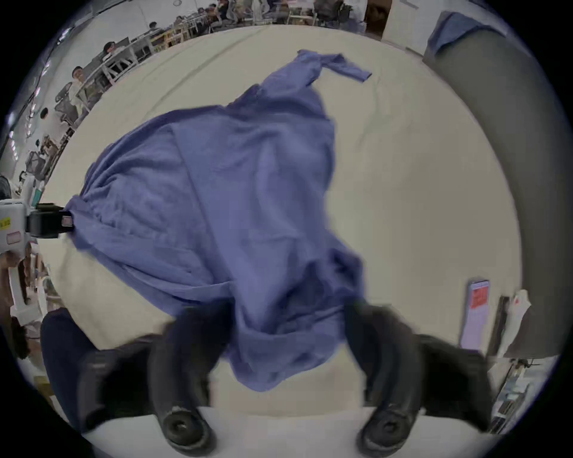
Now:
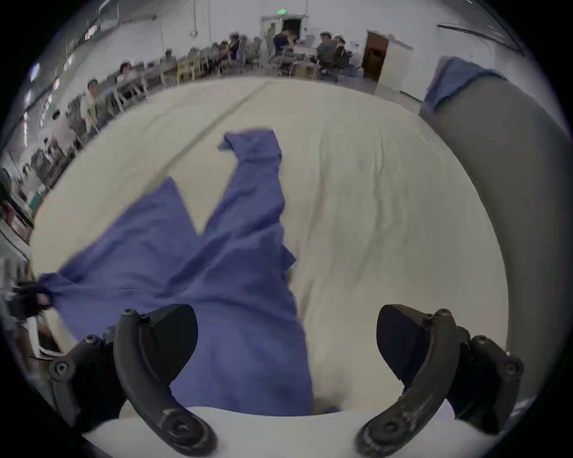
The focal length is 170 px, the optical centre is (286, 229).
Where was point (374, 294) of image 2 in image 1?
[382, 161]
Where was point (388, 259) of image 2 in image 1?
[391, 138]
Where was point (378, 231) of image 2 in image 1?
[378, 116]
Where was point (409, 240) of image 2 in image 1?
[411, 131]
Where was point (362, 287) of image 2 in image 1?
[367, 153]
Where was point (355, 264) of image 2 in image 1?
[357, 134]
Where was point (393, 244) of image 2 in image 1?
[395, 129]
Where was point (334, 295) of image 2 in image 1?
[339, 155]
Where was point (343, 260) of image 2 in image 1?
[344, 130]
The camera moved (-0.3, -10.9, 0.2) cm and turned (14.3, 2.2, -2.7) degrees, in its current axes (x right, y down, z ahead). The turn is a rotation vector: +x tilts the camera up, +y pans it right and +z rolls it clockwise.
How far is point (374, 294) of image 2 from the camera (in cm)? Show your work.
In image 1: (382, 161)
Lens distortion: too large to triangulate
Depth ~ 18.1 cm
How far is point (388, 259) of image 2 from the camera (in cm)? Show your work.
In image 1: (391, 138)
Lens distortion: too large to triangulate
Depth ~ 20.6 cm
